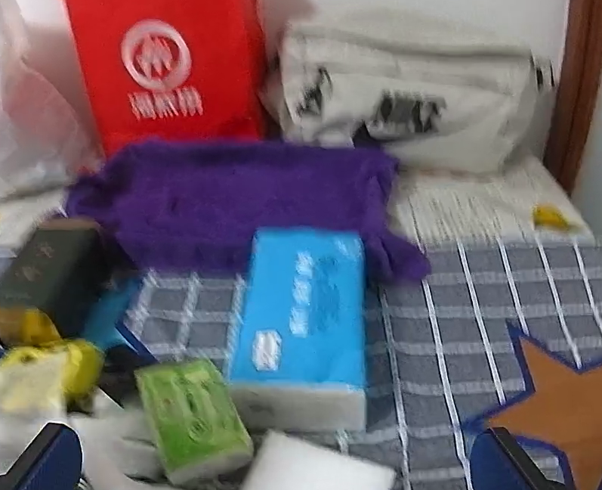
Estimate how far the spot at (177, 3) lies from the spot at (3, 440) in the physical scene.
My estimate is 18.9 inches.

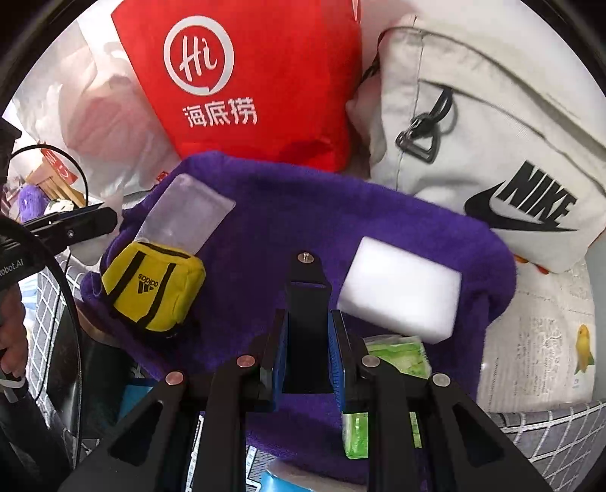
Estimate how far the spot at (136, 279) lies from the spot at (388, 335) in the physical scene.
My estimate is 8.2 inches.

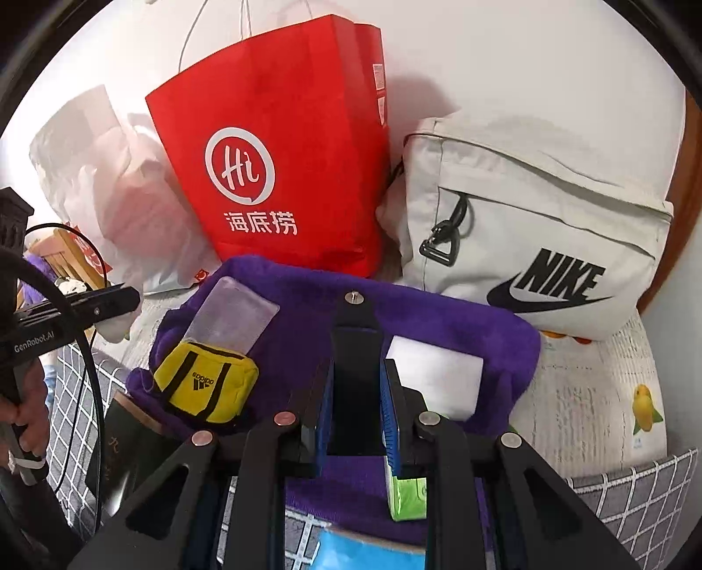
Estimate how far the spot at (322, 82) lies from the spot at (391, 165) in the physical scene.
My estimate is 6.2 inches.

